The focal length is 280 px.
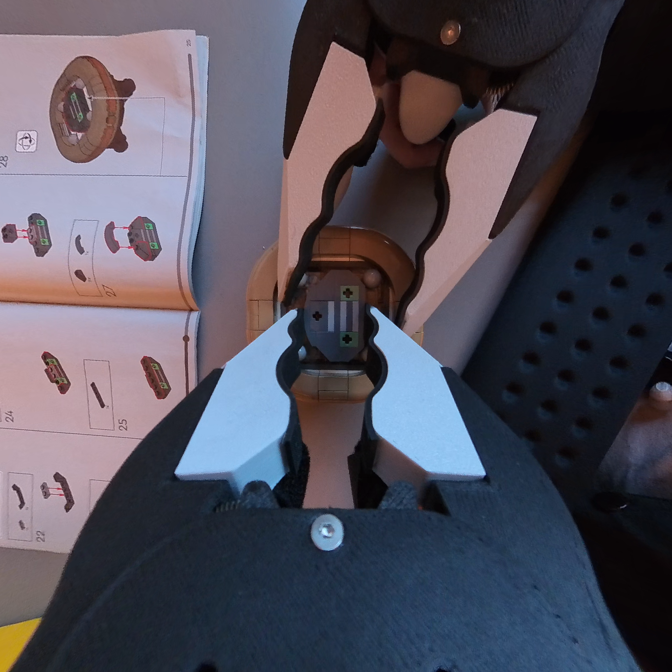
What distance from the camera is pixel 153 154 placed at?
200 millimetres

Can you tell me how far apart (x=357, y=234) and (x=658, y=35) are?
182 mm

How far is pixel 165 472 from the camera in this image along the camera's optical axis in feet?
0.210

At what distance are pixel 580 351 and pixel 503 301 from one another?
0.053 meters

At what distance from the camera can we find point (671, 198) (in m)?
0.167

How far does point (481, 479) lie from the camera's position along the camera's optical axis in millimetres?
62

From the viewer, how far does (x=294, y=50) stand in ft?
0.338

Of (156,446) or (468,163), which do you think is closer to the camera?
(156,446)

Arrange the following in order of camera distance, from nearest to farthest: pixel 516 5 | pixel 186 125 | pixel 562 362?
1. pixel 516 5
2. pixel 562 362
3. pixel 186 125

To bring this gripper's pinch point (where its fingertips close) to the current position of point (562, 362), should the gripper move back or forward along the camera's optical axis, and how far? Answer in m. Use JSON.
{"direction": "forward", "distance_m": 0.022}

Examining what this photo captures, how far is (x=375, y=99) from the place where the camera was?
104 millimetres

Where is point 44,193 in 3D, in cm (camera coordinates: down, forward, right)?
(-10.1, 20.0, -20.7)

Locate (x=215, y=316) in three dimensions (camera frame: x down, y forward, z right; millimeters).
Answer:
(-15, 207, -89)

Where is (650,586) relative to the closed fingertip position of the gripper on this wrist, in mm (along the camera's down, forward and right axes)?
(150, 0, 171)

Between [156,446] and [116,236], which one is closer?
[156,446]

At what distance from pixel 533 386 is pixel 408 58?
18.0 centimetres

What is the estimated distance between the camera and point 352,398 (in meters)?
0.150

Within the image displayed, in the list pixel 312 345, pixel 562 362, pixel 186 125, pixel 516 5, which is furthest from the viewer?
pixel 186 125

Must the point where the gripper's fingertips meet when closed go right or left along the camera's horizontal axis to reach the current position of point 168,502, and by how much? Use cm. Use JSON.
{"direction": "left", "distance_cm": 3.4}

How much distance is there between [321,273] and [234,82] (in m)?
0.162

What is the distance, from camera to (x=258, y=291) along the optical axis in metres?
0.151

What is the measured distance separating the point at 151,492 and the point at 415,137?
6.74 inches

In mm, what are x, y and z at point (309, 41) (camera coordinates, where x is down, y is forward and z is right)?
(-106, 101, -9)

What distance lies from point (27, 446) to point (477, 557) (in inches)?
12.50

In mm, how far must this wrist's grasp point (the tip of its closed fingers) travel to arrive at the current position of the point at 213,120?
170

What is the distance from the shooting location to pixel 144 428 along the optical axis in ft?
0.699

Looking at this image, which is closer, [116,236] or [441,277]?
[441,277]
